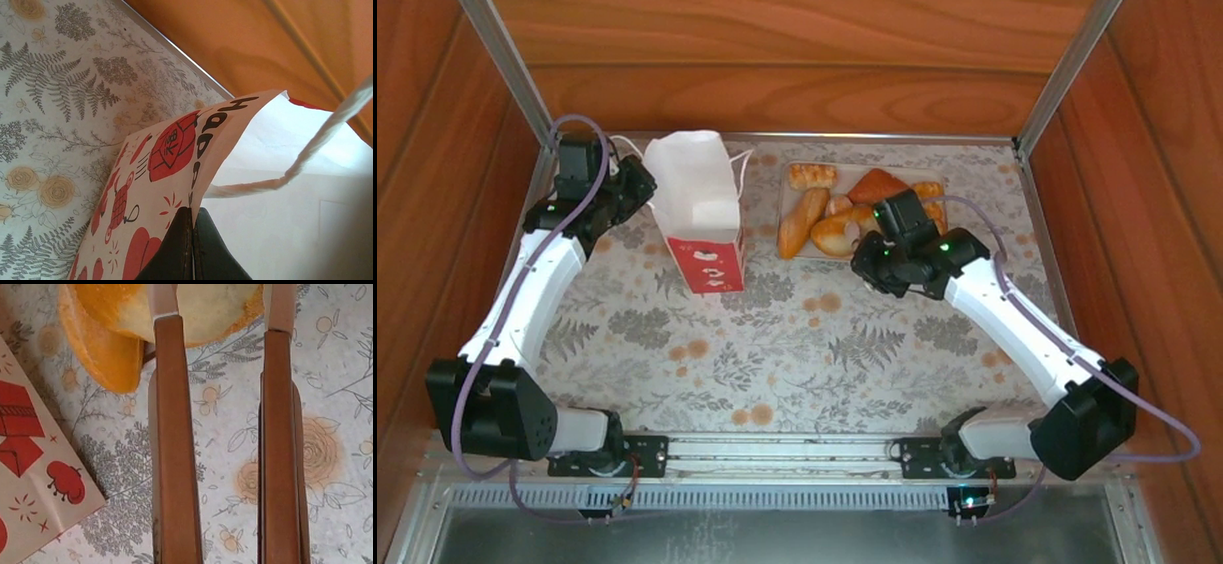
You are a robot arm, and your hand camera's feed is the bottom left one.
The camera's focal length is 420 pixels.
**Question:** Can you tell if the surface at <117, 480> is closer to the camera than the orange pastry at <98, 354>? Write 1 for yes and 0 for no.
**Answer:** 0

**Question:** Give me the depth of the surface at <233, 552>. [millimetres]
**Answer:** roughly 295 mm

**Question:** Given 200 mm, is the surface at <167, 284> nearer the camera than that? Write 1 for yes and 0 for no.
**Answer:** 1

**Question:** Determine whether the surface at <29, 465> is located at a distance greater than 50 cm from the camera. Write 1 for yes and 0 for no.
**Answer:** 0

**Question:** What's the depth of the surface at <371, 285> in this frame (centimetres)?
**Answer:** roughly 22.9 cm

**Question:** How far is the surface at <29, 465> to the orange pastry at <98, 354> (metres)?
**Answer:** roughly 0.113 m

